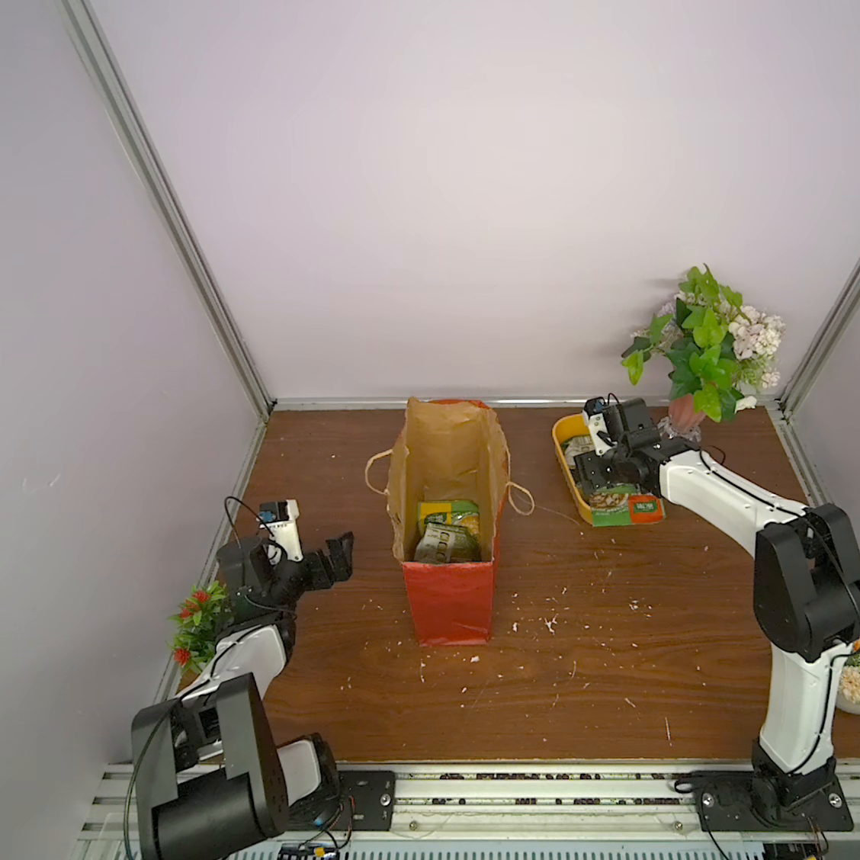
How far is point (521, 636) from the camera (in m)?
0.902
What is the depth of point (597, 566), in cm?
98.0
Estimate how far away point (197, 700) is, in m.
0.469
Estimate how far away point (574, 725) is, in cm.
81.6
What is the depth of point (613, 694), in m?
0.844
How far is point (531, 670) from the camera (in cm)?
86.5
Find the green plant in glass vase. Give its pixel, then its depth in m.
(707, 336), 0.888 m
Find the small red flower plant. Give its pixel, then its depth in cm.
(203, 615), 75.7 cm
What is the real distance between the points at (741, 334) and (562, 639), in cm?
58.4
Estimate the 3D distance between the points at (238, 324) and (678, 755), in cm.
110.0
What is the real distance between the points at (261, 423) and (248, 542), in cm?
63.2
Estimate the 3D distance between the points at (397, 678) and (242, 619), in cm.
27.8
